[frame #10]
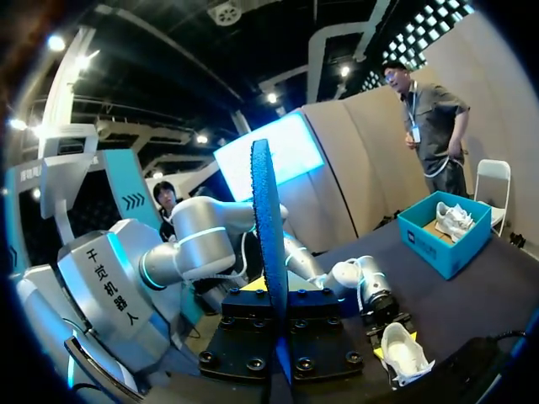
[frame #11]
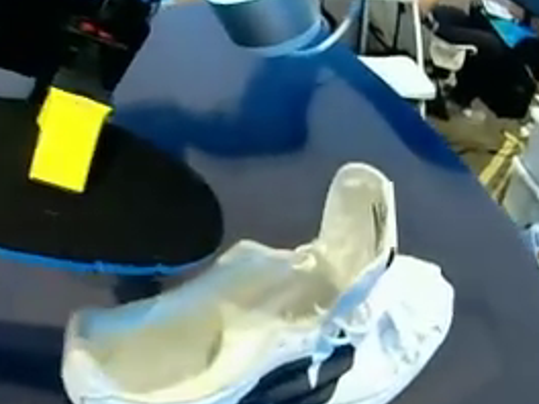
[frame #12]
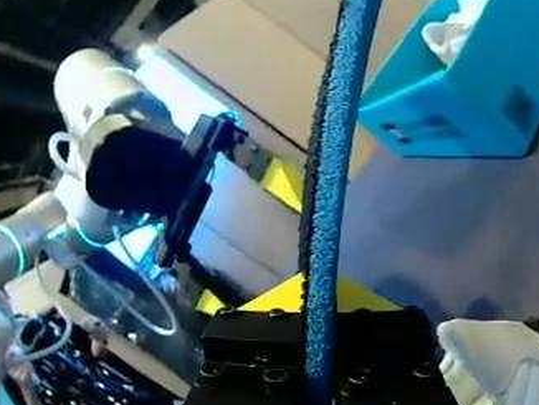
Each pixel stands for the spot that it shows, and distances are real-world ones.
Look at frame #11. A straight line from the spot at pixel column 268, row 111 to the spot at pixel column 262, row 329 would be 0.35 m long.
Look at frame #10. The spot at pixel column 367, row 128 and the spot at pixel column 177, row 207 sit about 2.39 m from each other.
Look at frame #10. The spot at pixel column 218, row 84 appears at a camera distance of 3.35 m.
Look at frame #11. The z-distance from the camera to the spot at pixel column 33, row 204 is 0.14 m.
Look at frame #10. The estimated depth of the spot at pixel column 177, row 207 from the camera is 0.36 m.
